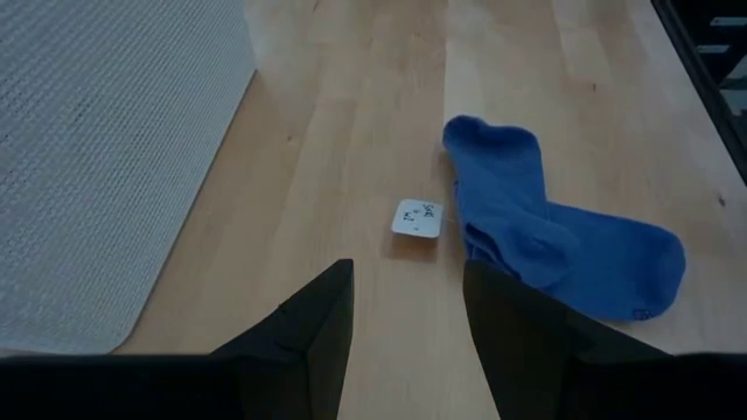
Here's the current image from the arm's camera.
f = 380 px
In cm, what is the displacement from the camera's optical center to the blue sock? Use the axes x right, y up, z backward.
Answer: (16.1, -3.4, -26.7)
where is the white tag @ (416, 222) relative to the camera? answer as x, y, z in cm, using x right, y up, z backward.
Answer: (3.0, -0.7, -29.1)
